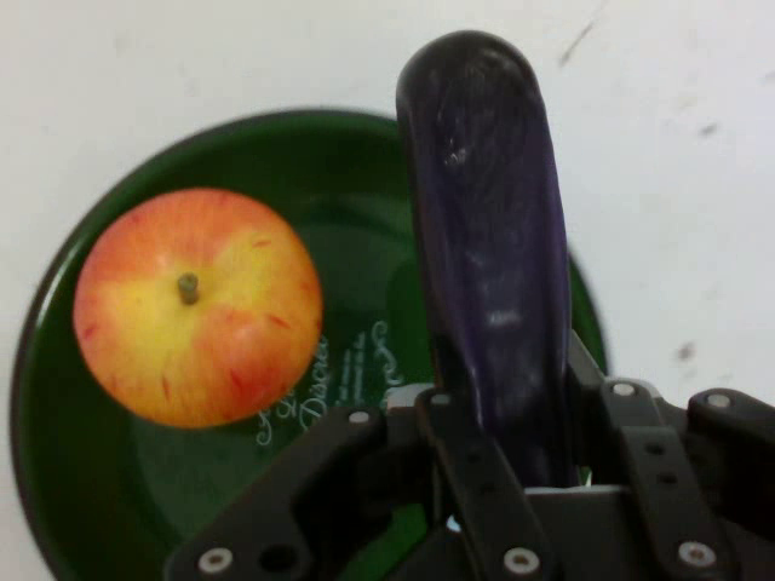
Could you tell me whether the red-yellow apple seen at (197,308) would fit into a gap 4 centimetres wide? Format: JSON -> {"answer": false}
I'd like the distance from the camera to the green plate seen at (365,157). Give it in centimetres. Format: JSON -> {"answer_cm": 29.8}
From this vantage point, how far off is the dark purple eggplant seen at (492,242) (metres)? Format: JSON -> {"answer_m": 0.174}
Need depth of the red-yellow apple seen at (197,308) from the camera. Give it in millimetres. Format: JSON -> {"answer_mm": 234}
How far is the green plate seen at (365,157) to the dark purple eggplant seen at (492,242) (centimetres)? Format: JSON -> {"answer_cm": 13.6}
